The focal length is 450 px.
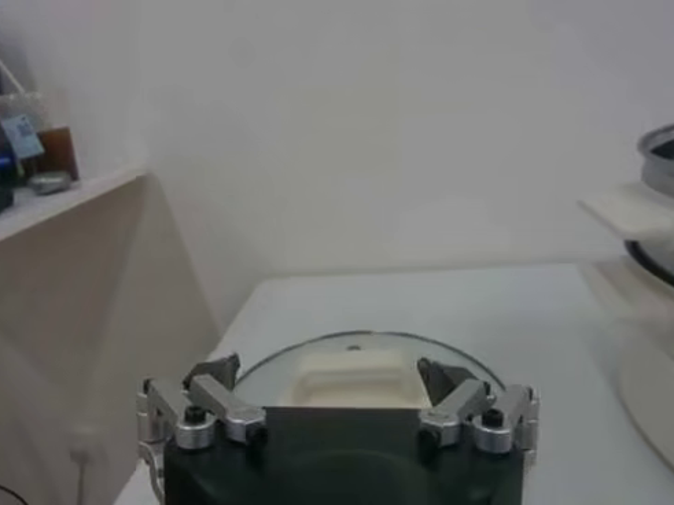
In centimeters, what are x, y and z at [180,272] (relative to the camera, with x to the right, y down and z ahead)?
(-27.3, 3.5, 77.3)

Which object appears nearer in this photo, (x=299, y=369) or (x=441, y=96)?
(x=299, y=369)

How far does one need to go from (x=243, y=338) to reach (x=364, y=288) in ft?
0.606

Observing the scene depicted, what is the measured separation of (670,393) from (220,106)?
1.998ft

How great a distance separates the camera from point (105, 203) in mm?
749

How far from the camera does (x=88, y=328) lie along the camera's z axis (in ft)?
2.817

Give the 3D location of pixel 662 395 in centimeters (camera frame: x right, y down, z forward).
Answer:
(22.6, 10.0, 32.3)

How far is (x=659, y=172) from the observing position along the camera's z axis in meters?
0.290

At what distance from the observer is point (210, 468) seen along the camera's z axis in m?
0.132

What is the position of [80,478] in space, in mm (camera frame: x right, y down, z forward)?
(-619, 543, 1045)

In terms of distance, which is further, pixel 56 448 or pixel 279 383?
pixel 56 448

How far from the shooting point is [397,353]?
0.376 metres

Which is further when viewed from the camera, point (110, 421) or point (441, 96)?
point (110, 421)

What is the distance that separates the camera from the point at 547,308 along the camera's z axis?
0.541 m

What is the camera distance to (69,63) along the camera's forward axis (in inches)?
26.47

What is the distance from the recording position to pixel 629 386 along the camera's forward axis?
1.212ft

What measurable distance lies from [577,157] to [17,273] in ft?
3.224

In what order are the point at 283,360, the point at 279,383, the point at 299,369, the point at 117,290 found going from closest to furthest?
1. the point at 299,369
2. the point at 279,383
3. the point at 283,360
4. the point at 117,290

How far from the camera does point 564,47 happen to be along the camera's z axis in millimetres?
563

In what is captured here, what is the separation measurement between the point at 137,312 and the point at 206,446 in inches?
29.83

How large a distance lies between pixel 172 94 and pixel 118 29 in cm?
11.7

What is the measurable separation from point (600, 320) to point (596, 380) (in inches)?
4.20

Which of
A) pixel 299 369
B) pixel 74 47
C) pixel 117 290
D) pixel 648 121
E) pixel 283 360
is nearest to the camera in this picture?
pixel 299 369
